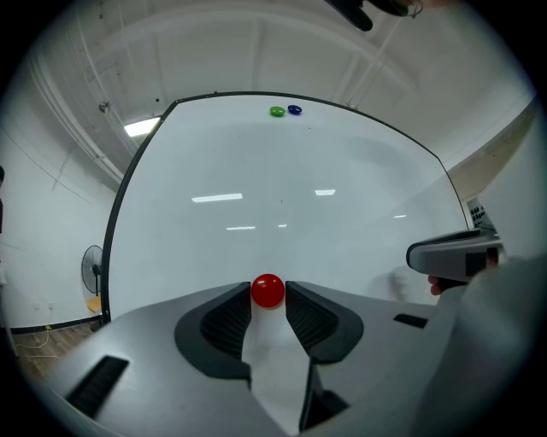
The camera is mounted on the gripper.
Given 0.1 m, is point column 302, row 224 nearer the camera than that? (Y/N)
N.

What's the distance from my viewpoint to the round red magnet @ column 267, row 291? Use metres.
0.105

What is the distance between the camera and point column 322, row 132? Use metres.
0.197

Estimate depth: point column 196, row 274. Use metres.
0.106

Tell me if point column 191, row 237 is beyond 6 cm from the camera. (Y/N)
Y.

